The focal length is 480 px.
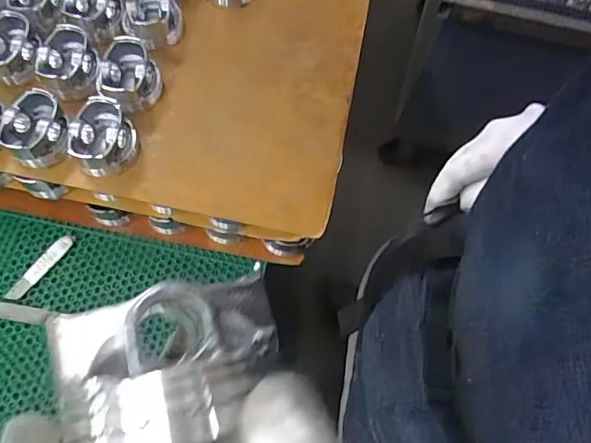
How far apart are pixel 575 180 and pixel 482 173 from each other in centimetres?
16.4

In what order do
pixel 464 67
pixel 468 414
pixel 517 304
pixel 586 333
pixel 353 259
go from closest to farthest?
pixel 586 333, pixel 517 304, pixel 468 414, pixel 464 67, pixel 353 259

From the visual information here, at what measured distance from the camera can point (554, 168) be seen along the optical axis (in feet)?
0.703

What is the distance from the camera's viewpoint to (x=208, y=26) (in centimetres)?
65.2

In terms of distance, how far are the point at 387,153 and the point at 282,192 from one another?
0.882 m

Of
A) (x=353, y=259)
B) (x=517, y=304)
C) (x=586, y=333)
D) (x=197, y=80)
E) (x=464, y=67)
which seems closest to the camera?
(x=586, y=333)

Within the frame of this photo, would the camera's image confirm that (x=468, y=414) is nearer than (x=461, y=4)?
Yes

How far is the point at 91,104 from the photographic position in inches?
21.37

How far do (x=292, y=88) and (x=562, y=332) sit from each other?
0.501 m

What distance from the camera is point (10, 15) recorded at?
0.577 m

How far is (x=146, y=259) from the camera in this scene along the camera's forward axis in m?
0.632

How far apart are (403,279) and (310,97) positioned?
333 mm

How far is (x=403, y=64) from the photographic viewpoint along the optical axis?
5.774 feet

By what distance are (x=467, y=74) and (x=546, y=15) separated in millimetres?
303

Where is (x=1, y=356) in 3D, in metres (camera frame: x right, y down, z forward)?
(-0.369, 0.169, 0.571)

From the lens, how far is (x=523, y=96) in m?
1.232

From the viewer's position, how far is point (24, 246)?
0.624m

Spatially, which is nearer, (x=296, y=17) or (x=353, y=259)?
(x=296, y=17)

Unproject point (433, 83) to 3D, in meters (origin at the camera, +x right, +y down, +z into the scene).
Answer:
(0.335, -0.339, 1.198)

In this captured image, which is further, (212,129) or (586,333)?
(212,129)

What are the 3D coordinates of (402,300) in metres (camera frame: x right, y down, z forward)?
(0.080, 0.060, 0.368)

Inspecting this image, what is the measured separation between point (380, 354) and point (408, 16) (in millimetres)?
1538

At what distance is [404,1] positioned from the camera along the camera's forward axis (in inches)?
64.11
